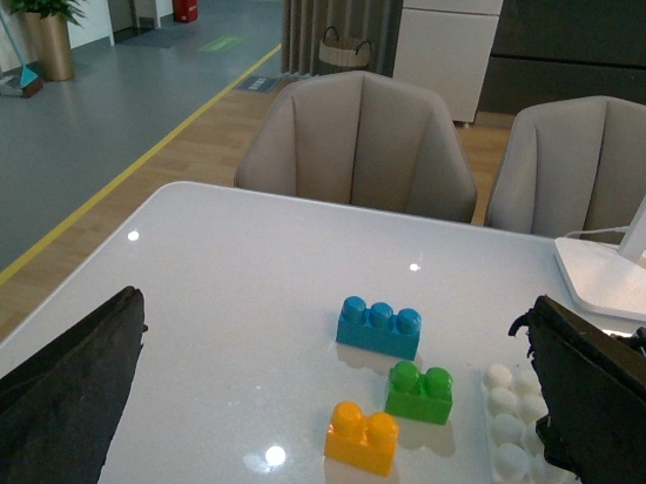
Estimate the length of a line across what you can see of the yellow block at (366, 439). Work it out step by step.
Physical size: about 6.0 cm
Edges: (329, 428), (395, 448)
Size in the image = sqrt((395 - 329)^2 + (448 - 428)^2) = 69 px
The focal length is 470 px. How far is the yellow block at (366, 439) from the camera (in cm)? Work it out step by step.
Distance from the camera = focal length * physical size / size in the image = 470 * 6.0 / 69 = 40.9 cm
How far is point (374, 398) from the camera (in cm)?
51.1
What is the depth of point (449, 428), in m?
0.48
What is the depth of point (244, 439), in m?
0.47
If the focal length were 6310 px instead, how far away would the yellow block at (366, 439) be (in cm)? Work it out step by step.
Distance from the camera = focal length * physical size / size in the image = 6310 * 6.0 / 69 = 548.7 cm
